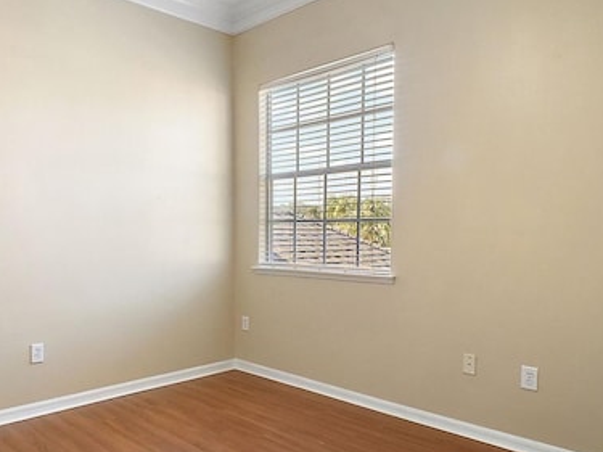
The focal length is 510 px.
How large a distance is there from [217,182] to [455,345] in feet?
6.83

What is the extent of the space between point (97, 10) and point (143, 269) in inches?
70.0

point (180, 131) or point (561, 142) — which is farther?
point (180, 131)

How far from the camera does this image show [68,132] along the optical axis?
307cm

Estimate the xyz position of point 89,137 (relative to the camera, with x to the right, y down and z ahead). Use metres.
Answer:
(-1.39, -0.58, 3.18)

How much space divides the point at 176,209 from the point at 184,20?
1439mm

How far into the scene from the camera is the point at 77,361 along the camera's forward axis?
313 centimetres

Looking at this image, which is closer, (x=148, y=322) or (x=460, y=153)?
(x=460, y=153)

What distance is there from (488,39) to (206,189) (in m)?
2.16

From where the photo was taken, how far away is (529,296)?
2.71 m

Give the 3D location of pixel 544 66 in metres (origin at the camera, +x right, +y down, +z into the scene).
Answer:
(1.14, -0.77, 2.64)

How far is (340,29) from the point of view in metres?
3.42

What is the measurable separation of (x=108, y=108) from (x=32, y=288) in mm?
1269

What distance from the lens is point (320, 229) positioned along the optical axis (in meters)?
3.64

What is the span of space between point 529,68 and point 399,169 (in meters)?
0.84

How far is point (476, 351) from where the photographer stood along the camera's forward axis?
9.44 ft

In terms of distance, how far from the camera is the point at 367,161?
334cm

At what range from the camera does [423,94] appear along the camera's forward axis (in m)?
3.05

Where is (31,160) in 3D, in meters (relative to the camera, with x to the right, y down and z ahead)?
(-1.63, -0.40, 2.89)

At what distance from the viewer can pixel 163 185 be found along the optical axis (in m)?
3.64
